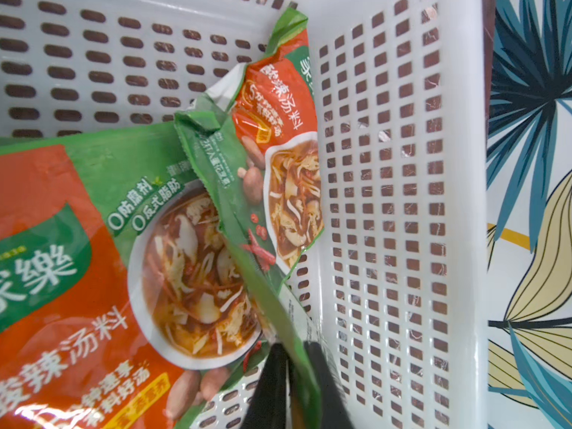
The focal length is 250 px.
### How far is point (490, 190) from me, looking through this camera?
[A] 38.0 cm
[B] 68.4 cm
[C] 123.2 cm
A

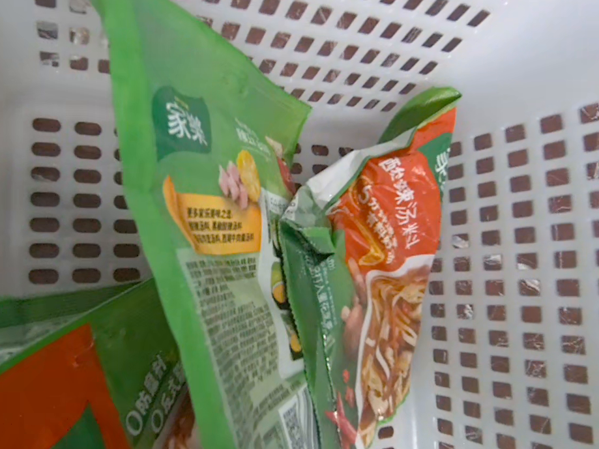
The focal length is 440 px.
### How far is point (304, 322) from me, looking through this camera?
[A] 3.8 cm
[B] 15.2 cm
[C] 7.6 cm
B

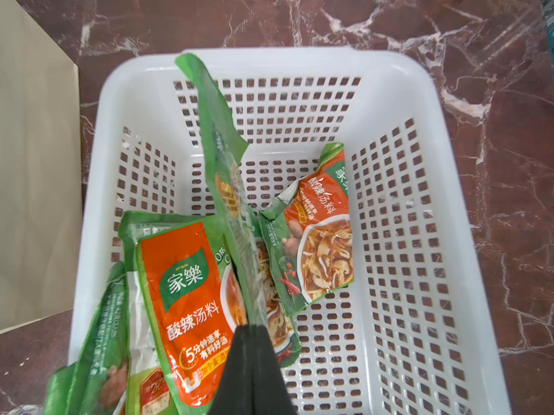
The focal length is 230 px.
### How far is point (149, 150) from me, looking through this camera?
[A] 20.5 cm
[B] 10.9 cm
A

